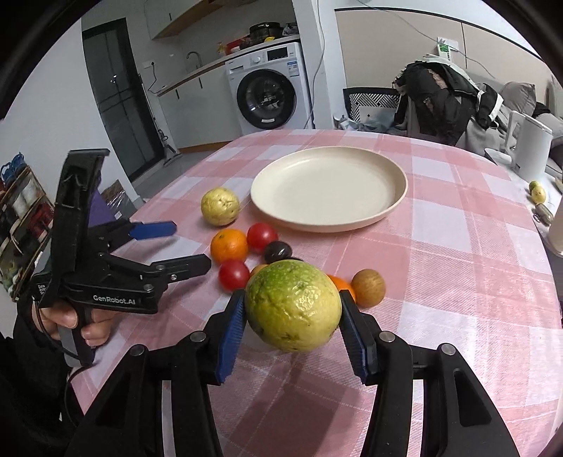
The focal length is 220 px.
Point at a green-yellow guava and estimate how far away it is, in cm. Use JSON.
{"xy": [292, 305], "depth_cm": 9.0}
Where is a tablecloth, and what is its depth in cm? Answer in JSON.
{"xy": [457, 281], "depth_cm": 15.1}
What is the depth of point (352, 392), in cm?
11.3
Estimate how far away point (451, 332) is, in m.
0.122
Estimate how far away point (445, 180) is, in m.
0.260
